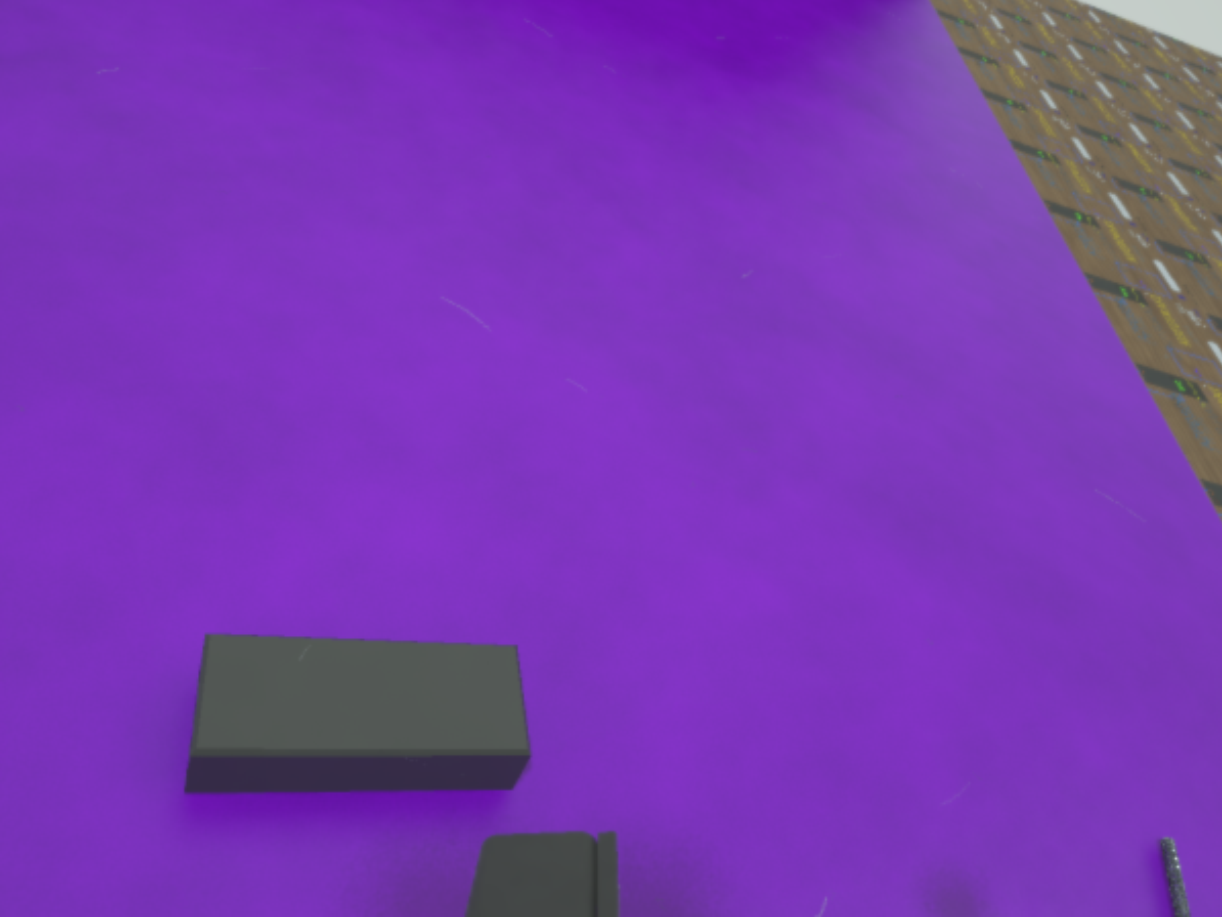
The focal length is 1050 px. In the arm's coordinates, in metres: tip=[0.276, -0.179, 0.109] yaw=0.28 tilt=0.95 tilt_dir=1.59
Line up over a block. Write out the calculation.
Block: pixel (355, 715)
Going straight down, the gripper lands: below the image
Gap right in the image ≈ -0.061 m
Gap up in the image ≈ 0.078 m
Image right, in the arm's axes = (cos(yaw), sin(yaw)) = (cos(0.28), sin(0.28)) = (0.961, 0.276)
Image up, in the arm's axes = (-sin(yaw), cos(yaw)) = (-0.276, 0.961)
Move = gap right * image right + gap up * image up = -0.061 * (0.961, 0.276) + 0.078 * (-0.276, 0.961) = (-0.080, 0.058) m
Goal = tip + move = (0.276, -0.179) + (-0.080, 0.058) = (0.196, -0.121) m
Length of the move = sqrt((-0.080)^2 + 0.058^2) = 0.099 m
Lined up before the move (within 0.02 m)? 0.099 >= 0.02, so no
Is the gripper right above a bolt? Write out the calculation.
Bolt: pixel (1175, 877)
Going straight down, the gripper lands: below the image
Gap right in the image ≈ 0.171 m
Gap up in the image ≈ 0.077 m
Image right, in the arm's axes = (cos(yaw), sin(yaw)) = (cos(0.28), sin(0.28)) = (0.961, 0.276)
Image up, in the arm's axes = (-sin(yaw), cos(yaw)) = (-0.276, 0.961)
Move = gap right * image right + gap up * image up = 0.171 * (0.961, 0.276) + 0.077 * (-0.276, 0.961) = (0.143, 0.121) m
Goal = tip + move = (0.276, -0.179) + (0.143, 0.121) = (0.419, -0.058) m
Length of the move = sqrt(0.143^2 + 0.121^2) = 0.187 m
Lined up (within 0.02 m)? 0.187 >= 0.02, so no
